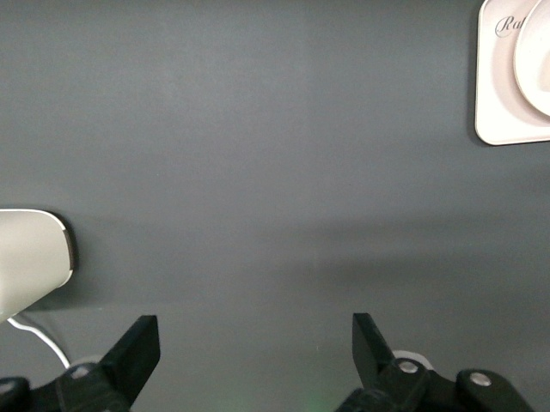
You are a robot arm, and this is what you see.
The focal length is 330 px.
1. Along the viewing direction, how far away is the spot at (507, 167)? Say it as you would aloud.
fifty-three centimetres
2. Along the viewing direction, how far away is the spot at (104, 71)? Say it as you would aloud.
fifty centimetres
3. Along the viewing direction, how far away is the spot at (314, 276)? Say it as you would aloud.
fifty-seven centimetres
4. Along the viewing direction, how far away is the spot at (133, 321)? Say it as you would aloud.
fifty-nine centimetres
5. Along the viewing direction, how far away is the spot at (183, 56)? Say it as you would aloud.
fifty centimetres
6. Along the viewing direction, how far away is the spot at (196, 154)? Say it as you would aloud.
fifty-three centimetres
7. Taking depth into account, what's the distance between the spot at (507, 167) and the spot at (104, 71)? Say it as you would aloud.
sixty-five centimetres
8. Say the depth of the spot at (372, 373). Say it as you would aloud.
twelve centimetres
